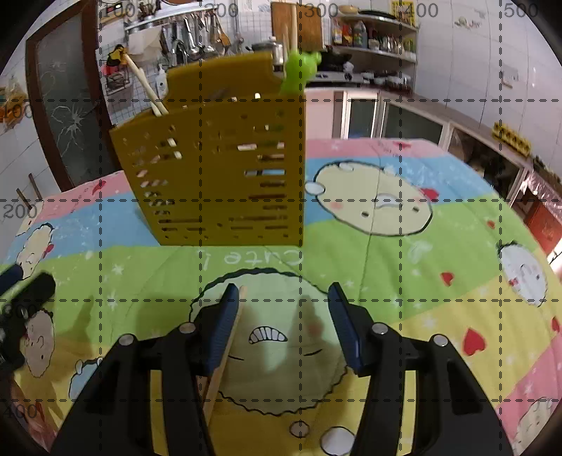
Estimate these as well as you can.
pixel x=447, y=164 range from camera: 0.281 m
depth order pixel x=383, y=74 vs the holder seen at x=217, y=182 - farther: pixel x=383, y=74
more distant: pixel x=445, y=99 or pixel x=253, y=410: pixel x=445, y=99
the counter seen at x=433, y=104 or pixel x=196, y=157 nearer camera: pixel x=196, y=157
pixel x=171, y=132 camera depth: 0.124 m
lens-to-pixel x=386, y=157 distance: 0.298 m
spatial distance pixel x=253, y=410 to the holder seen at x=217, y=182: 0.161 m
